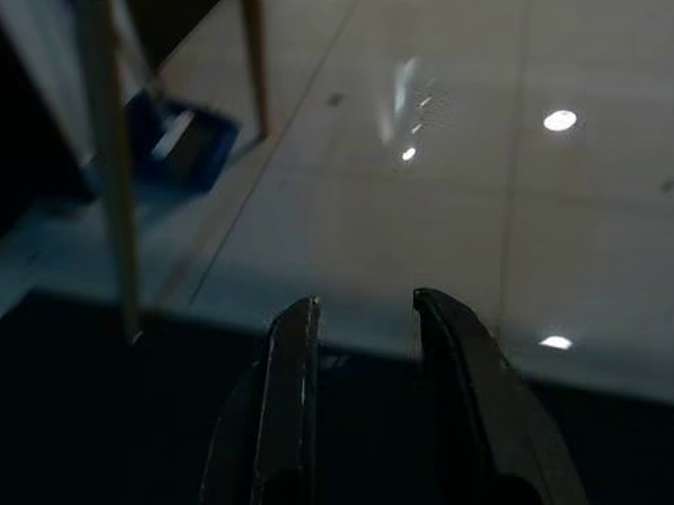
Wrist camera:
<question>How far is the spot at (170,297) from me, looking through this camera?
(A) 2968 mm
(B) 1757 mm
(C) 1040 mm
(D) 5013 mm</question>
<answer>(C) 1040 mm</answer>
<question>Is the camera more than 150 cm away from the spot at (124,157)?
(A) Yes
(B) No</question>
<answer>(B) No</answer>
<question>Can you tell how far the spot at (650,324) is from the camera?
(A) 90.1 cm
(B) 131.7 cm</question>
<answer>(A) 90.1 cm</answer>
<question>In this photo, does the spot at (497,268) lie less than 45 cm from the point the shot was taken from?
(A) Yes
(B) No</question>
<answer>(B) No</answer>
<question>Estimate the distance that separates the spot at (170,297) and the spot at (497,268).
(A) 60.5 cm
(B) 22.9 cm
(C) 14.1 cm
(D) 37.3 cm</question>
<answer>(A) 60.5 cm</answer>
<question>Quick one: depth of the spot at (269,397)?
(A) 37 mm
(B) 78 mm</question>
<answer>(B) 78 mm</answer>
